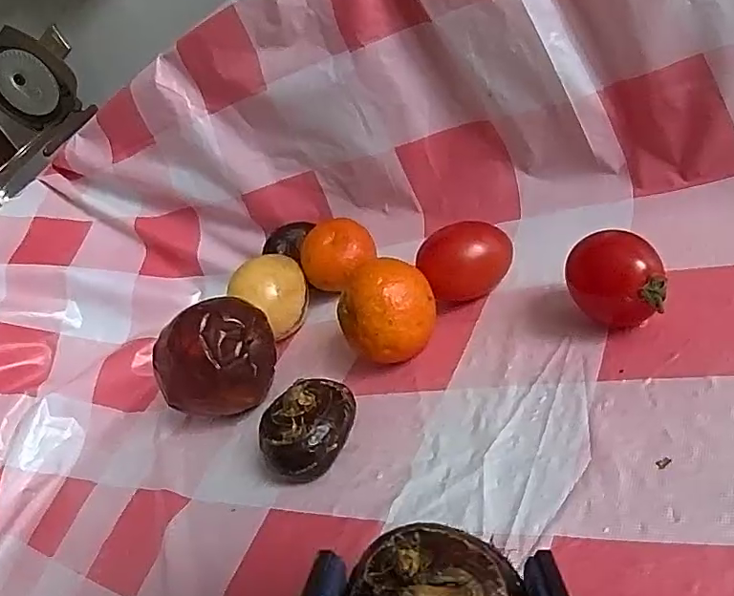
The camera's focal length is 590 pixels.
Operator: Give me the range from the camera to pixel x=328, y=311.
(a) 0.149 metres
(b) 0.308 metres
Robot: b
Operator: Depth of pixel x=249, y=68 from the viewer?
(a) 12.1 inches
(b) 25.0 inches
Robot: a
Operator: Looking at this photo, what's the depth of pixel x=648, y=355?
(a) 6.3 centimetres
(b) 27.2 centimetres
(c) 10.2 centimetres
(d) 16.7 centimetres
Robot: d
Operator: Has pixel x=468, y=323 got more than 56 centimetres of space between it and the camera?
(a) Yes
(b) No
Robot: b
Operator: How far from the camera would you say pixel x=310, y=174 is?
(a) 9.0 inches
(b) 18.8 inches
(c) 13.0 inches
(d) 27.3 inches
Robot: c
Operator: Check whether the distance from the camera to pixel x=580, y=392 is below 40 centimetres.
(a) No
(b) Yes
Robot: b
